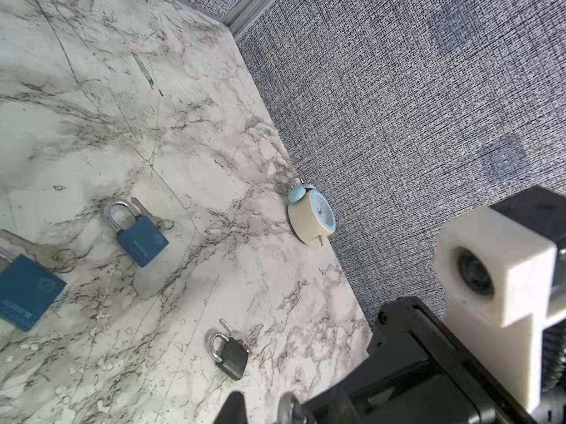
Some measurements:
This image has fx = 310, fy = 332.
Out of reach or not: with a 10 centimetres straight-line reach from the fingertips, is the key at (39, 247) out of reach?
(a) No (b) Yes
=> b
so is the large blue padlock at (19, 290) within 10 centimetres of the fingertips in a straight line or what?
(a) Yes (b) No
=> b
